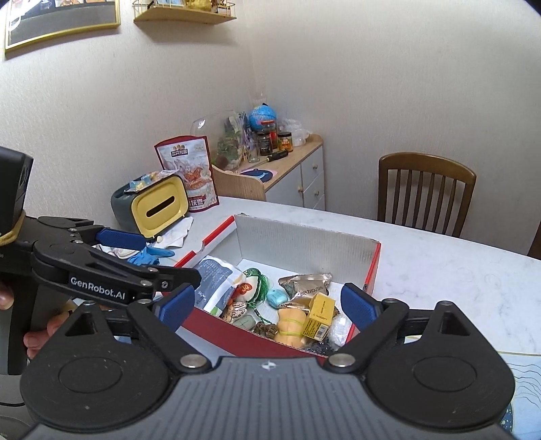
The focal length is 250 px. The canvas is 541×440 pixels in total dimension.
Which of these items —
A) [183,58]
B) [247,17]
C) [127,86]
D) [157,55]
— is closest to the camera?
[127,86]

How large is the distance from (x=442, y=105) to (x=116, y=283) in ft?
3.975

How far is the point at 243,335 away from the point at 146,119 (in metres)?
0.754

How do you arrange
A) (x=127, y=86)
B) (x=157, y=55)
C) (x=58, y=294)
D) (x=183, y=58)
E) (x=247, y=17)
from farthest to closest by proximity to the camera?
1. (x=247, y=17)
2. (x=183, y=58)
3. (x=157, y=55)
4. (x=127, y=86)
5. (x=58, y=294)

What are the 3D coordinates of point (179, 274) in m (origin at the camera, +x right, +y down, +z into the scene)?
(-0.066, 0.036, 0.178)

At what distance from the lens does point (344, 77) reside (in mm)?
967

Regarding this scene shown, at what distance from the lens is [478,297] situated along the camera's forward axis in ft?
1.096

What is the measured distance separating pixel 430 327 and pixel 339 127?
1198 millimetres

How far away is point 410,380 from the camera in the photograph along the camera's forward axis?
44 millimetres

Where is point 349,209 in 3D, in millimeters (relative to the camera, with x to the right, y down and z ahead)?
(439, -90, 1319)

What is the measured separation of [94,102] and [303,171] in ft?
2.678

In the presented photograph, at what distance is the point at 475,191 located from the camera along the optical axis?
2.935 feet

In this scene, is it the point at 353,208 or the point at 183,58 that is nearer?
the point at 183,58

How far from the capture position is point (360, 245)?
0.377 m

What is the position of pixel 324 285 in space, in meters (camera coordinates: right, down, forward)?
(0.092, 0.098, 0.402)

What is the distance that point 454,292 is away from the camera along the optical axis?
0.361 m

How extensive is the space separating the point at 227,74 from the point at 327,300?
1067 millimetres

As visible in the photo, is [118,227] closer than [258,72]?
Yes

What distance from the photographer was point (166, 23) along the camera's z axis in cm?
64.4

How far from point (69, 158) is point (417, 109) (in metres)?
1.294

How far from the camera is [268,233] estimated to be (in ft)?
1.525

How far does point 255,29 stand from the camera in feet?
3.291

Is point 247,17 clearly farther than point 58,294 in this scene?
Yes
